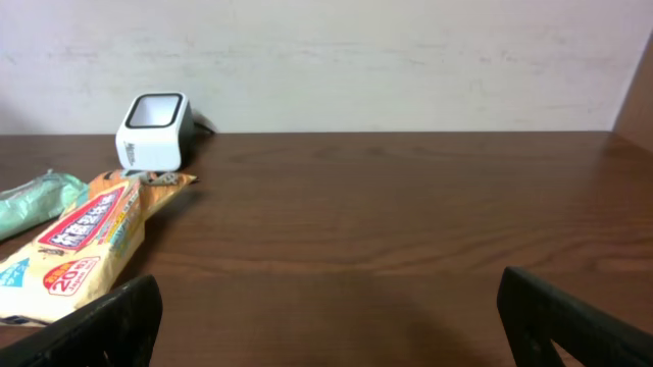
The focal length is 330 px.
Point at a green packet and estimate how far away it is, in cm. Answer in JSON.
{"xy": [33, 203], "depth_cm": 37.0}
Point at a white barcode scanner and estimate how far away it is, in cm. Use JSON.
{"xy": [155, 132], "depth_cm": 45.9}
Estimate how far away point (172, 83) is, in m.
0.56
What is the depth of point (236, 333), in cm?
26.2
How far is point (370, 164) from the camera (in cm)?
49.8
